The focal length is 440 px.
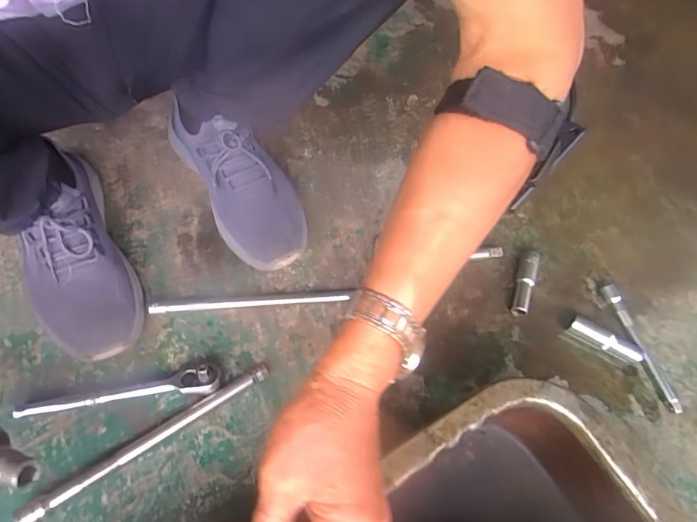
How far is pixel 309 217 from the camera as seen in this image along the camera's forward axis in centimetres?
55.5

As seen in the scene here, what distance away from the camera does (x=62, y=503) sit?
0.37 metres

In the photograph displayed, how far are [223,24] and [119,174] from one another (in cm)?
29.2

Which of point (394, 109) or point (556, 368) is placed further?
point (394, 109)

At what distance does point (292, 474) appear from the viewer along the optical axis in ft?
0.72

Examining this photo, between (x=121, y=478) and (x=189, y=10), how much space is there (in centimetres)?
41.4

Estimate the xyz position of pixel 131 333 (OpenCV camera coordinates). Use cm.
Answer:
(-22.3, 7.5, 43.3)

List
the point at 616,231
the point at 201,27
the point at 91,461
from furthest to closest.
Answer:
1. the point at 616,231
2. the point at 91,461
3. the point at 201,27

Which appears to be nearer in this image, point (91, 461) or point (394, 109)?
point (91, 461)

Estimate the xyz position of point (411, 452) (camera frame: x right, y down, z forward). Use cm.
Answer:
(4.8, 14.9, 33.8)

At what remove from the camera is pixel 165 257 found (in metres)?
0.51

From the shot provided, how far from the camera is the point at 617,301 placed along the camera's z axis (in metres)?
0.54

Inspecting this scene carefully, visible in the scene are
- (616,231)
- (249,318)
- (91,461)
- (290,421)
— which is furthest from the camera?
(616,231)

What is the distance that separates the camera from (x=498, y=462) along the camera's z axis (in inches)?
17.16

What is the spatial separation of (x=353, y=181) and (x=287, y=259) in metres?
0.16

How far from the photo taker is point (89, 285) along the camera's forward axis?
424 millimetres

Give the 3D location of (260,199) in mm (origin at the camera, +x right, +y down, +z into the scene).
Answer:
(-101, -69, 494)

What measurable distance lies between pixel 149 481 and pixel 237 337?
16.1 cm

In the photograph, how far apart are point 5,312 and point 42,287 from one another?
73 mm

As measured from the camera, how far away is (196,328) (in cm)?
47.2

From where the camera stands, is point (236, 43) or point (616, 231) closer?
point (236, 43)

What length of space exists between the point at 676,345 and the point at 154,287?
1.974ft

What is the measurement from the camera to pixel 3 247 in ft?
1.59
